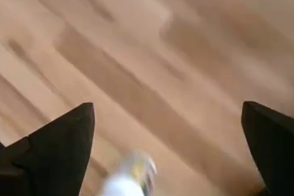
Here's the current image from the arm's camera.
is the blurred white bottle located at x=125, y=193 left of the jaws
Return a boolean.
true

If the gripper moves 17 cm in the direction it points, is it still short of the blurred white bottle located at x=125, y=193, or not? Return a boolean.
false

